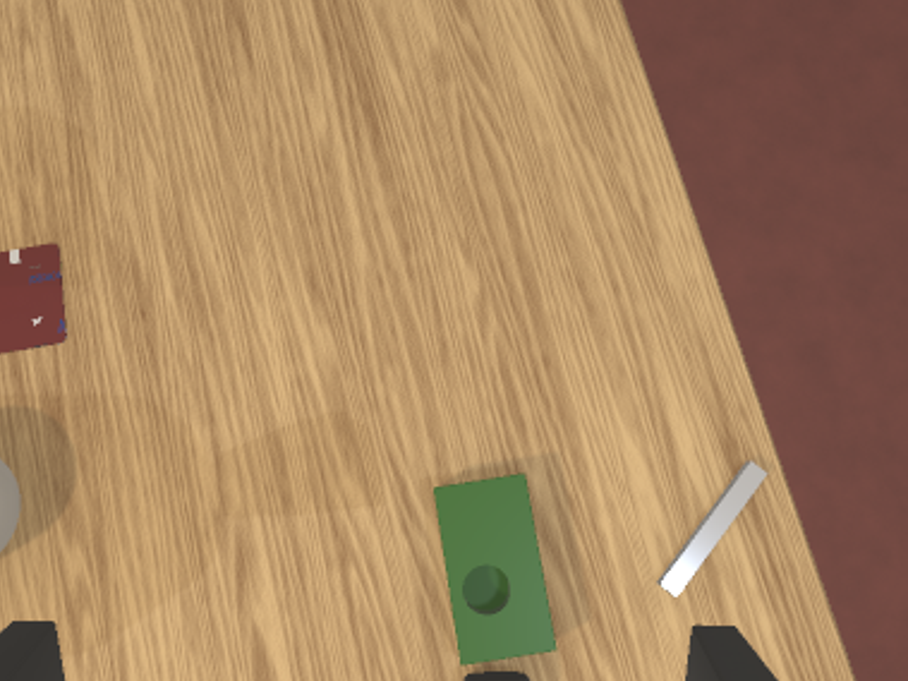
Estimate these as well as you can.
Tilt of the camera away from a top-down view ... 13°
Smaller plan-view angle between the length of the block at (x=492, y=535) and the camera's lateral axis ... 81°
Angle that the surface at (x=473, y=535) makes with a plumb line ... 90°
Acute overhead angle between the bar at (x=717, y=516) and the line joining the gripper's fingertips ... 51°
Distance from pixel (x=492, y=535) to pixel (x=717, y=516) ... 10.6 centimeters
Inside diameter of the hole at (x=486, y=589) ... 2.1 centimeters
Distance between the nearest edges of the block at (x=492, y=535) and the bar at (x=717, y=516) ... 5.3 centimeters
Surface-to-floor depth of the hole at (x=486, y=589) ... 1.4 centimeters
